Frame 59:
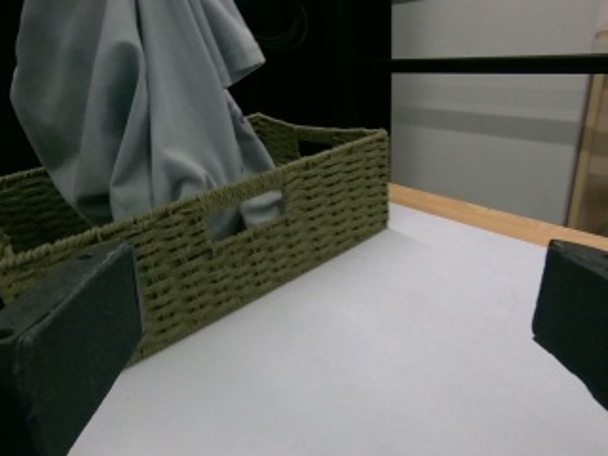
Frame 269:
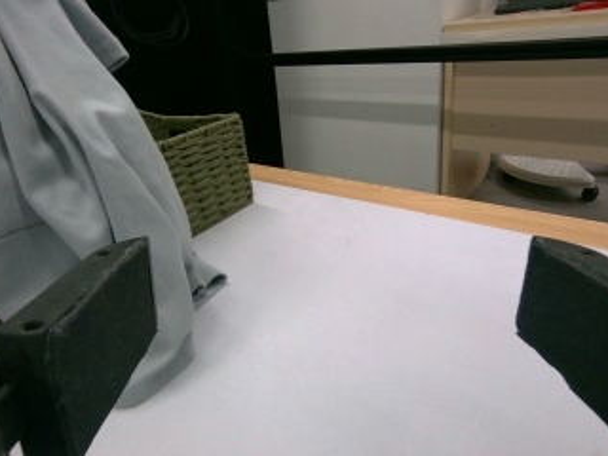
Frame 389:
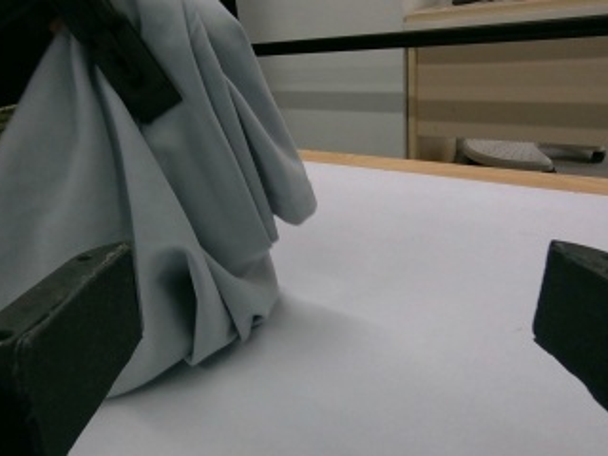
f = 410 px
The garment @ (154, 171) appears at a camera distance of 206 mm.
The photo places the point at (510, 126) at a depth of 1384 mm.
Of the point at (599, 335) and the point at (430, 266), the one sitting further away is the point at (430, 266).
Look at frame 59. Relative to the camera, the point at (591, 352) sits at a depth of 79 mm.
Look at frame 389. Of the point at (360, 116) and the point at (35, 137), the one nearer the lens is the point at (35, 137).
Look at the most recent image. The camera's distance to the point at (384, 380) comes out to 232 mm.
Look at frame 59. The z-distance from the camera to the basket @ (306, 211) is 412 mm.
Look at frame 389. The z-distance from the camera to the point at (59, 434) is 61 mm.
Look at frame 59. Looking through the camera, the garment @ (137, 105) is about 320 mm away.
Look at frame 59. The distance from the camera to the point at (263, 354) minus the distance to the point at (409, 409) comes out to 62 mm.
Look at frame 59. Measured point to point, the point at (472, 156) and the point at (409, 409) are 1474 mm apart.
